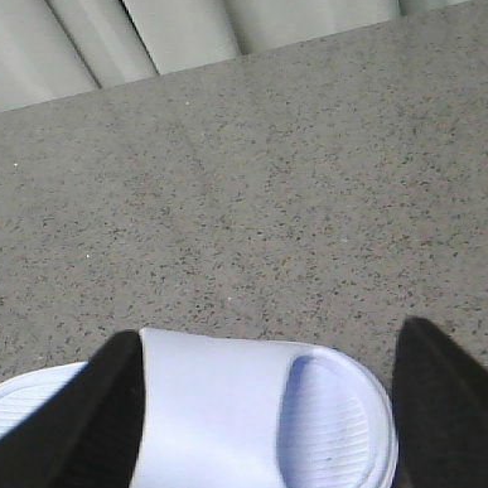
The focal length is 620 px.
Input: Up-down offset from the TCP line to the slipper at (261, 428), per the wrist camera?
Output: You need 0.117 m down.
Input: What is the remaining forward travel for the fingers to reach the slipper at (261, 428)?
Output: Looks like 0.120 m.
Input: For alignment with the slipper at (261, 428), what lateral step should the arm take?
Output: Should be 0.003 m to the left.
